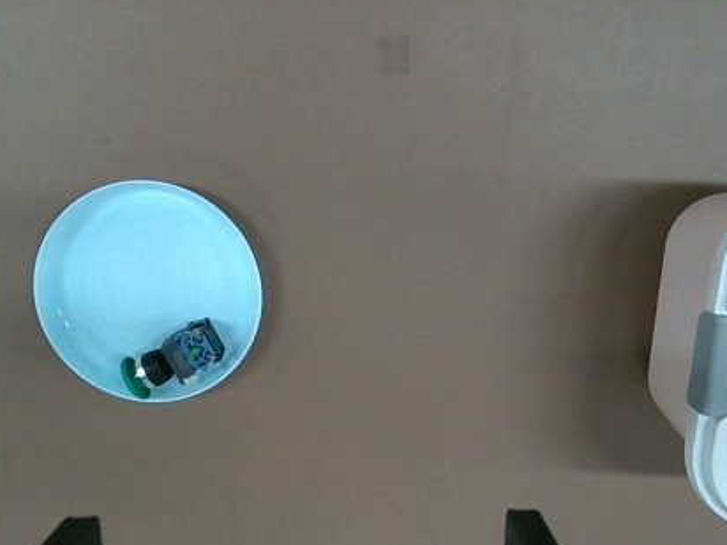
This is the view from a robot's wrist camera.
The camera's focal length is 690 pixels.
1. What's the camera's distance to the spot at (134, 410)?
23.2 inches
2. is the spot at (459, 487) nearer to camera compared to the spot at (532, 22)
no
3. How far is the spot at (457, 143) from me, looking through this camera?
21.4 inches
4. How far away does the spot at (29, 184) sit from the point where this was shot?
21.5 inches
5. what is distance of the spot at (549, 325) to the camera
22.7 inches
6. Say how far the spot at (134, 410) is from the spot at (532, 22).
18.0 inches
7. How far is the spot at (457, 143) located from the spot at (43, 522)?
19.5 inches
